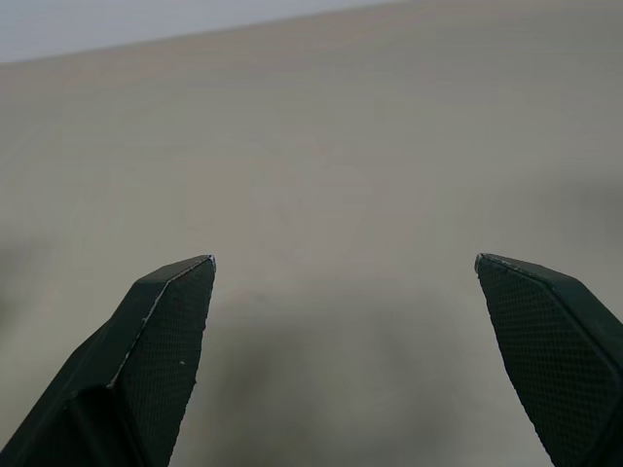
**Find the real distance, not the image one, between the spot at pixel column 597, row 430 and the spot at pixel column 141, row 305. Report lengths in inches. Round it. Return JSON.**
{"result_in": 3}

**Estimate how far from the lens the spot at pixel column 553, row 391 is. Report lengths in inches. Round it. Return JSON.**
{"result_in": 3}

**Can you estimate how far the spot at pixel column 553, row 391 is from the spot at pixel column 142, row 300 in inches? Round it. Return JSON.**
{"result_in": 3}

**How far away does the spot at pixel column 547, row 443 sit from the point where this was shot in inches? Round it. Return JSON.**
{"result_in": 3}

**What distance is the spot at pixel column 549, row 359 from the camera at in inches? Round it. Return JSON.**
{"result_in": 3}

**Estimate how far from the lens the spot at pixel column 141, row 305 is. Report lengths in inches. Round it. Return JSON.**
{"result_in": 3}

